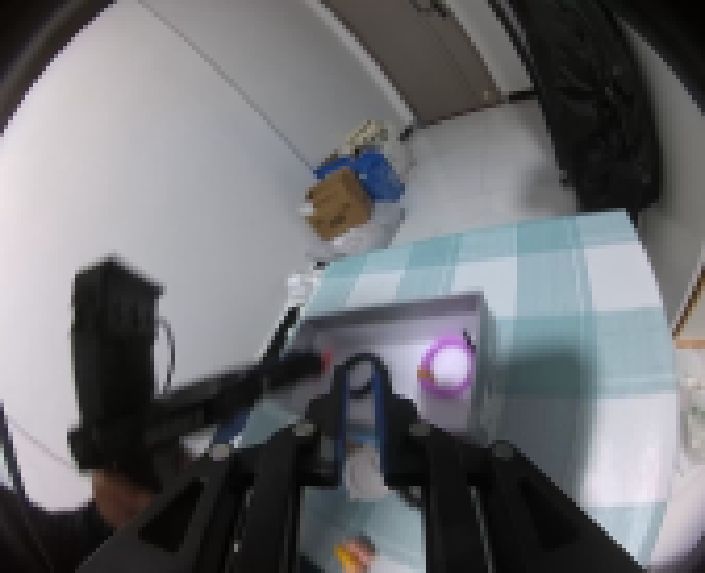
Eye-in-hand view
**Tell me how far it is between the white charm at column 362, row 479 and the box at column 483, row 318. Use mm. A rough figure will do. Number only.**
147

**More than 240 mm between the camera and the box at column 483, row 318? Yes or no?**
no

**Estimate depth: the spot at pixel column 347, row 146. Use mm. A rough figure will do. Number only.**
1329

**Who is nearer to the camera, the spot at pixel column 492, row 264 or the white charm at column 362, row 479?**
white charm at column 362, row 479

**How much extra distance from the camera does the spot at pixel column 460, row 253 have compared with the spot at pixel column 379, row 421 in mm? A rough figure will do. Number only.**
208

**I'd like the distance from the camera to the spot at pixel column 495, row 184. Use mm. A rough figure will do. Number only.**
1018

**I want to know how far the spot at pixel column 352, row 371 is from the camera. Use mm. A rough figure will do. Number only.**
276

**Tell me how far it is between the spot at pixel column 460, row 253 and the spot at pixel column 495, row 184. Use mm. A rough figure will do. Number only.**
998

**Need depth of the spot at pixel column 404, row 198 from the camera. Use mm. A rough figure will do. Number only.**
1374

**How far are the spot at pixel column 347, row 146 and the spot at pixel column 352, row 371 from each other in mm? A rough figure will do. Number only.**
1426

